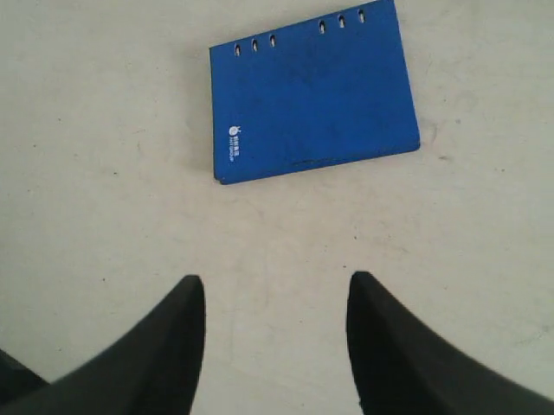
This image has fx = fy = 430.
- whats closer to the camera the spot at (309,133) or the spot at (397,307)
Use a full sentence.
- Of the spot at (309,133) and the spot at (397,307), nearest the camera position is the spot at (397,307).
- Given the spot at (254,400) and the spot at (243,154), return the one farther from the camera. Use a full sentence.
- Of the spot at (254,400) and the spot at (243,154), the one with the larger depth is the spot at (243,154).
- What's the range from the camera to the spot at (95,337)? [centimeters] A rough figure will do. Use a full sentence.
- The spot at (95,337) sits 41 cm from the camera.
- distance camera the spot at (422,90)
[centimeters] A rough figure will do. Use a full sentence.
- The range from the camera to the spot at (422,90) is 39 cm.
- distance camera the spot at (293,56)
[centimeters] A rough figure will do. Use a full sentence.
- The picture puts the spot at (293,56) at a depth of 42 cm.
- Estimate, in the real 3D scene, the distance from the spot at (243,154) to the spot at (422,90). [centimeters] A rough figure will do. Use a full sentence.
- As the crow flies, the spot at (243,154) to the spot at (422,90) is 17 cm.
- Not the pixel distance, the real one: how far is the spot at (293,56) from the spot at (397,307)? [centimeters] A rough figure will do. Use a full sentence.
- The distance of the spot at (293,56) from the spot at (397,307) is about 36 cm.
